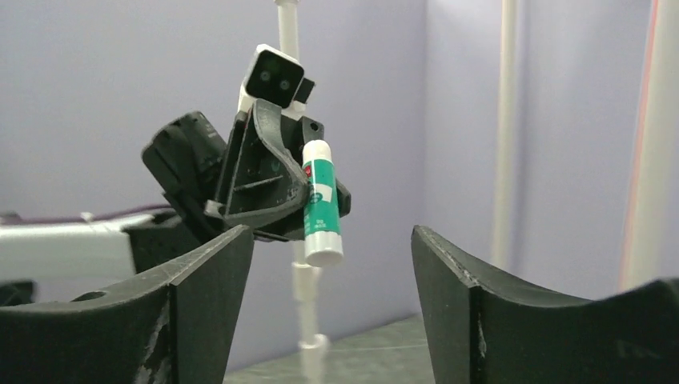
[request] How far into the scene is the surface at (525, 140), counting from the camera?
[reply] 68 cm
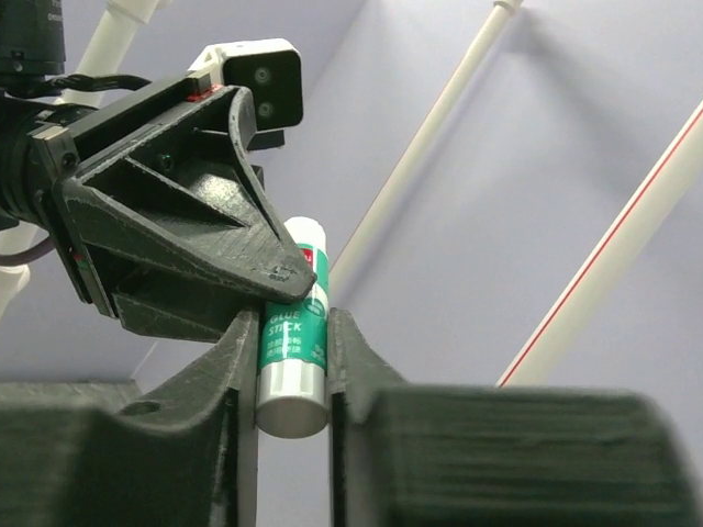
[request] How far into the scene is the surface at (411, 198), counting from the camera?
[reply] 72 cm
